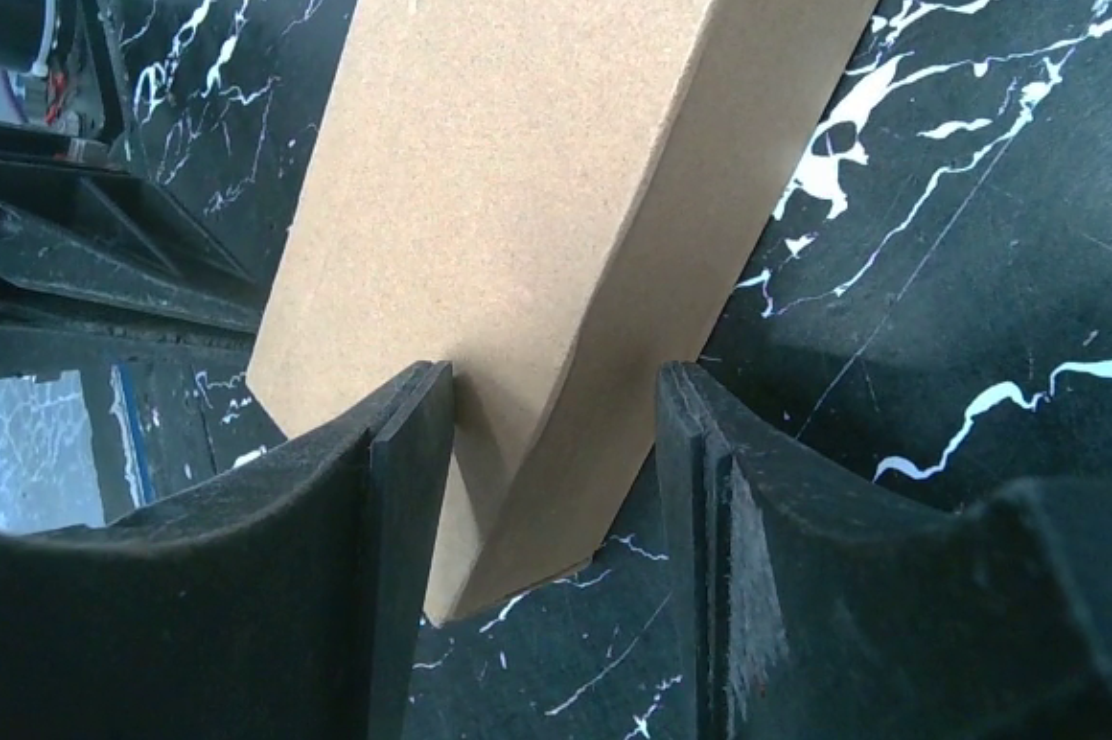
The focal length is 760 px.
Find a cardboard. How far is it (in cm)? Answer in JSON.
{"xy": [612, 16], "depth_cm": 12.7}
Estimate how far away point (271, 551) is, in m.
0.07
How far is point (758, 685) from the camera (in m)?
0.08
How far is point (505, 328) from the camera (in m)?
0.14
